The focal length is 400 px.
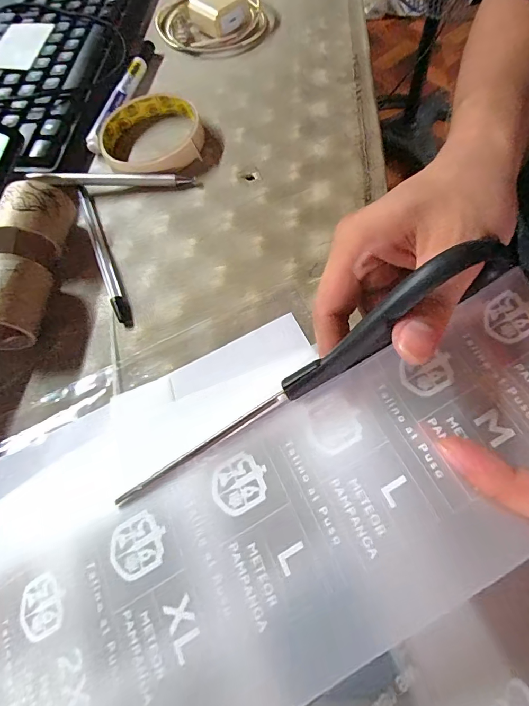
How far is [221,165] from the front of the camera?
0.289 m

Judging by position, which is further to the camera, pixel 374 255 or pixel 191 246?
pixel 191 246

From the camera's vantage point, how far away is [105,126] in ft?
0.980

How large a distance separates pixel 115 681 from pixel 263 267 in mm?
195

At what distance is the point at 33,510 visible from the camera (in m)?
0.196

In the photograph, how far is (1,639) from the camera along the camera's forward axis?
191mm

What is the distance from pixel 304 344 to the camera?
22.3 cm

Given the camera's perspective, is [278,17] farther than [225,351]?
Yes

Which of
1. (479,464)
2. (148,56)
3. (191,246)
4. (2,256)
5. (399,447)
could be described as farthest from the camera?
(148,56)

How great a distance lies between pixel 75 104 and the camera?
30.6 centimetres

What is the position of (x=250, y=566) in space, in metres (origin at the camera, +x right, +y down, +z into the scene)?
(-0.004, 0.075, 0.166)

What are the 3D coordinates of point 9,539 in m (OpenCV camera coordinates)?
(-0.110, 0.077, 0.198)

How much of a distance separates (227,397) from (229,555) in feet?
0.228

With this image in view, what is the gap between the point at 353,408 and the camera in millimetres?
174

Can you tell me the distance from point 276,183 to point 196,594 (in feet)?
0.785

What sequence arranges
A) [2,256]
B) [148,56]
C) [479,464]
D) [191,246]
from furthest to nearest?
1. [148,56]
2. [191,246]
3. [2,256]
4. [479,464]

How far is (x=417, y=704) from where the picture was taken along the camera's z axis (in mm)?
172

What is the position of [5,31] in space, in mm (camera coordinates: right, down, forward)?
(-252, -312, 339)

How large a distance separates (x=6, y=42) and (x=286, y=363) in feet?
1.363

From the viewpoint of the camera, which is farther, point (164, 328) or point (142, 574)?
point (164, 328)

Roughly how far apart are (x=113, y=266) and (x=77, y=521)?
0.151 metres

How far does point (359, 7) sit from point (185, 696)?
518mm

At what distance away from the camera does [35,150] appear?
0.949 ft
